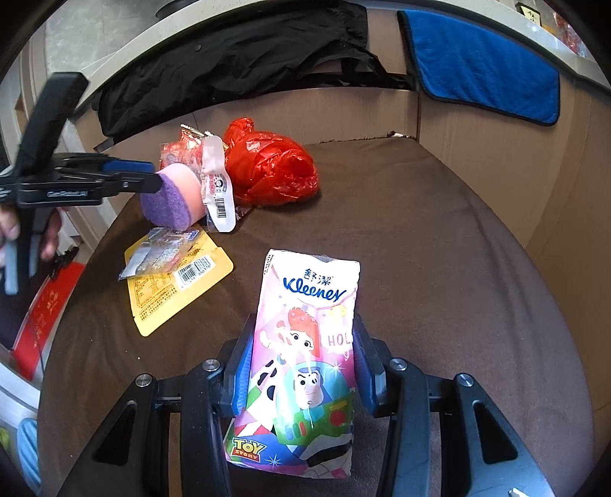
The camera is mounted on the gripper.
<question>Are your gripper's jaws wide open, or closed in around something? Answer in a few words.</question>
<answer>Closed in around something</answer>
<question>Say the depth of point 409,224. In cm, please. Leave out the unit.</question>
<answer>19</answer>
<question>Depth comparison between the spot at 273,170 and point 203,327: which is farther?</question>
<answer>spot at 273,170</answer>
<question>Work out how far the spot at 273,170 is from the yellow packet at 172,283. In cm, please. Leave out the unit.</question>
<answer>13</answer>
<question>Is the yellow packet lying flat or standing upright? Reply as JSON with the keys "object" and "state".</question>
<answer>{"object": "yellow packet", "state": "lying flat"}</answer>
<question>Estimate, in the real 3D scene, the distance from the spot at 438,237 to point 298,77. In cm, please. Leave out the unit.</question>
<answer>34</answer>
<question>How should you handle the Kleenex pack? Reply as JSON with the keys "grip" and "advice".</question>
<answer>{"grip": "gentle", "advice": "Hold it by its two long sides and avoid squeezing hard, as the soft pack can crush or tear."}</answer>
